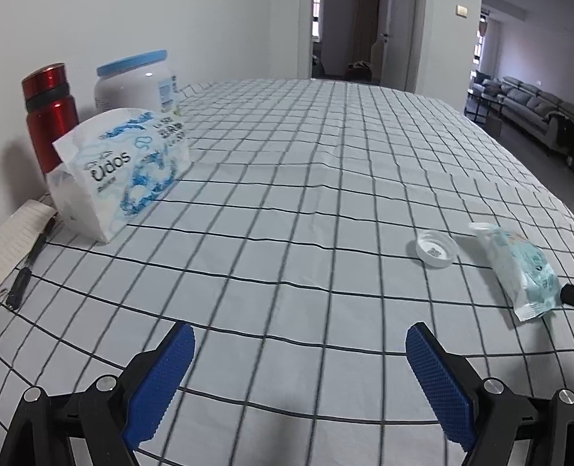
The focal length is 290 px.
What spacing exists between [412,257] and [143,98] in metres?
0.408

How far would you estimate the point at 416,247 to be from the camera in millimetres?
240

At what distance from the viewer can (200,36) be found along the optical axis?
0.781 meters

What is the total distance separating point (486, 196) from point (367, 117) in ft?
1.041

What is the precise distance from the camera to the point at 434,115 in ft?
2.111

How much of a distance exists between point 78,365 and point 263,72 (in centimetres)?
192.2

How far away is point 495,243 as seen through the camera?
216mm

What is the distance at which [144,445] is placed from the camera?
117 millimetres

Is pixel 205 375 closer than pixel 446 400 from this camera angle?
No

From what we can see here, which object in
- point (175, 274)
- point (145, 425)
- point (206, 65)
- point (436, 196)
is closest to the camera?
point (145, 425)

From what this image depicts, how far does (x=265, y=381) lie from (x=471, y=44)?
236.3 centimetres

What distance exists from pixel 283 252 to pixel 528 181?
1.549 feet

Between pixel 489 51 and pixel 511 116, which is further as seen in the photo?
pixel 489 51

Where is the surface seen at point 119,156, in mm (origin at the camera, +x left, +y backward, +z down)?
(161, -242, -75)

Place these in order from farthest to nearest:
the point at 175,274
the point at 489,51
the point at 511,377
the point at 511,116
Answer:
the point at 489,51 > the point at 511,116 > the point at 175,274 > the point at 511,377

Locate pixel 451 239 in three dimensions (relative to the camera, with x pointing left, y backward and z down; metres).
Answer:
(-0.161, -0.255, 0.005)

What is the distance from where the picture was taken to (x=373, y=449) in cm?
12.0

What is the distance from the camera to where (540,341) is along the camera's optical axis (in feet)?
0.516

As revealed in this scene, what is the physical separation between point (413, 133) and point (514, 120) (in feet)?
16.497

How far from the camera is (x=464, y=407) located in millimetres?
57

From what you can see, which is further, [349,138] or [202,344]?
[349,138]

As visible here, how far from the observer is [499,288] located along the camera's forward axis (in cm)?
20.4

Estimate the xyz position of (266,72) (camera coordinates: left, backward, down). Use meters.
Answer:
(0.150, -1.760, -1.079)
